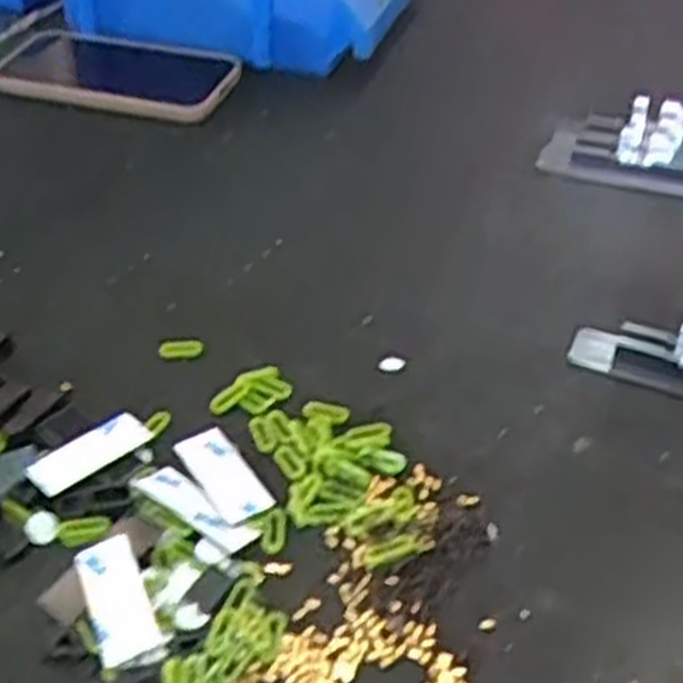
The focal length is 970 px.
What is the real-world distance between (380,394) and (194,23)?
1.093 feet

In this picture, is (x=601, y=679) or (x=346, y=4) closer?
(x=601, y=679)

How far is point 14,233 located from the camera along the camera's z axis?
51.0 centimetres

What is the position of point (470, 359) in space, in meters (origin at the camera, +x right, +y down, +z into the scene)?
(0.058, 0.008, 0.448)

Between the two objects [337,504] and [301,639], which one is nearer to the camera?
[301,639]

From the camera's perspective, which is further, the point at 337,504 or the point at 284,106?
the point at 284,106

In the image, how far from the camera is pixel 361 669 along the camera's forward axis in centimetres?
33.3

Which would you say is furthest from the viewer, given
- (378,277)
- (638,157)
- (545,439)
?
(638,157)

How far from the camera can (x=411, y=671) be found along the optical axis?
0.334 m

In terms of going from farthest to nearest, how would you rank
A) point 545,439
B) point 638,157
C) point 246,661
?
point 638,157 > point 545,439 > point 246,661

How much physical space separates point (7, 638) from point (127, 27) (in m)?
0.452

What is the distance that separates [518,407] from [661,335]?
2.80 inches

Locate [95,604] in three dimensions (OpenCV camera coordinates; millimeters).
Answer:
(-88, 94, 344)

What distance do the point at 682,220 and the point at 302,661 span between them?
0.336m

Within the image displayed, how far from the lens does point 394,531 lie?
0.373m

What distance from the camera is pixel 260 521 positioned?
1.229 ft

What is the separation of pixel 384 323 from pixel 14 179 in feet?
0.792

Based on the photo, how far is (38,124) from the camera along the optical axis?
1.954 ft

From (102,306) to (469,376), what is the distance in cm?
18.5

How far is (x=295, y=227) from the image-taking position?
20.60 inches

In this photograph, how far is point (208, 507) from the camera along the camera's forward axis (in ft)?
1.236

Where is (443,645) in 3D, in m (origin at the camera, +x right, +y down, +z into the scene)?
(0.035, 0.104, 0.339)

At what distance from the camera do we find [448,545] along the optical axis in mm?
368
